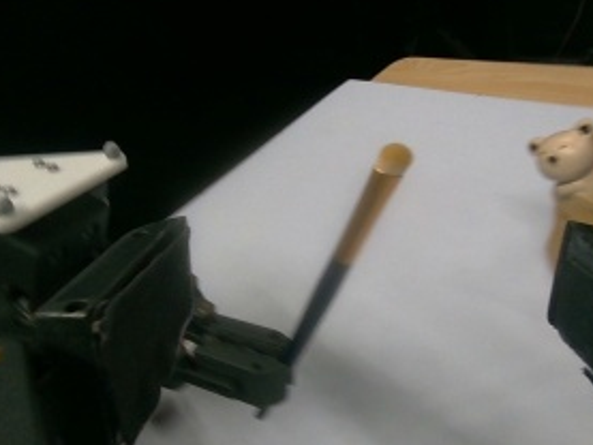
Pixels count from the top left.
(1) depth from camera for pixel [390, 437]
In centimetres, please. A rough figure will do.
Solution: 25
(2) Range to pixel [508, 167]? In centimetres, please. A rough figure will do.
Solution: 37
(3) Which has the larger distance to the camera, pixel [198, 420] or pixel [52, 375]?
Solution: pixel [198, 420]
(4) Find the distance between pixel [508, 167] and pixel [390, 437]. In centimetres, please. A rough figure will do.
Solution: 23
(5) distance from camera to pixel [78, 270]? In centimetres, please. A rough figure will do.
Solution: 22
